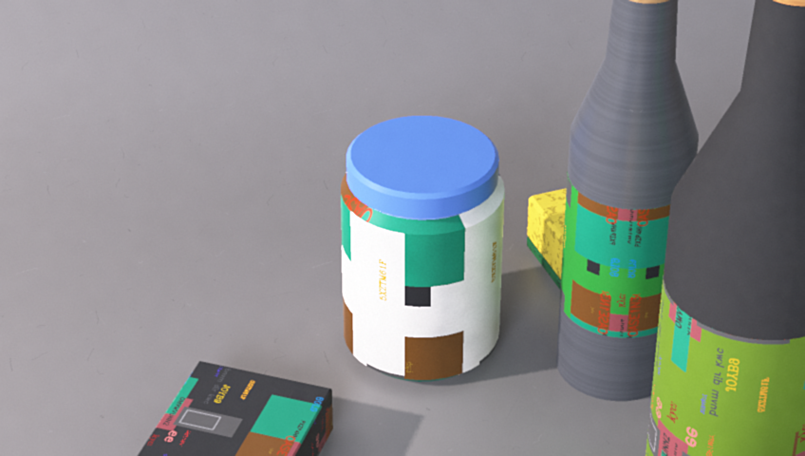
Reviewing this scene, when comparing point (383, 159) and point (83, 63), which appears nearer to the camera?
point (383, 159)

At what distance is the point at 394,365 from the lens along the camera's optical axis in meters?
0.937

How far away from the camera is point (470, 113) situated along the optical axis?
116.0 cm

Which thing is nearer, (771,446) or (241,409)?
(771,446)

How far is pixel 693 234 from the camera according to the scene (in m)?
0.727

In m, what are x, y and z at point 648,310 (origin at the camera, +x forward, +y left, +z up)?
(0.904, -0.118, -0.039)

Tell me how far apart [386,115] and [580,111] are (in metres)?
0.299

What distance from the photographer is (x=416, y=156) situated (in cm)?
90.8

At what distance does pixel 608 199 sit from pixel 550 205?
0.490 ft

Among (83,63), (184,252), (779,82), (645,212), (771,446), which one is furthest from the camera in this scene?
(83,63)

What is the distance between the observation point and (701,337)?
74.5 cm

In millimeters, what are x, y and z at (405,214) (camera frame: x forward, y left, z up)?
(887, -2, 6)

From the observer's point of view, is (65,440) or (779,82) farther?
(65,440)

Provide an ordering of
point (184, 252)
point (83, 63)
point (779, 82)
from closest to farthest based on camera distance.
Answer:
1. point (779, 82)
2. point (184, 252)
3. point (83, 63)

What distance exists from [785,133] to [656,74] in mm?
150

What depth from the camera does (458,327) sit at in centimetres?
92.5

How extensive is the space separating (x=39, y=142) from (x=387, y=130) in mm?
294

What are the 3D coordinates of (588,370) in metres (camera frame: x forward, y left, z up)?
(0.930, -0.092, -0.071)

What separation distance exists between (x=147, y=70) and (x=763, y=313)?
581 mm

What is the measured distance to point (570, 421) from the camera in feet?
3.026

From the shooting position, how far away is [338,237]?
3.447 feet

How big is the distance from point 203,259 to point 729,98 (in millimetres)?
358

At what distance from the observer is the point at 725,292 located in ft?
2.382
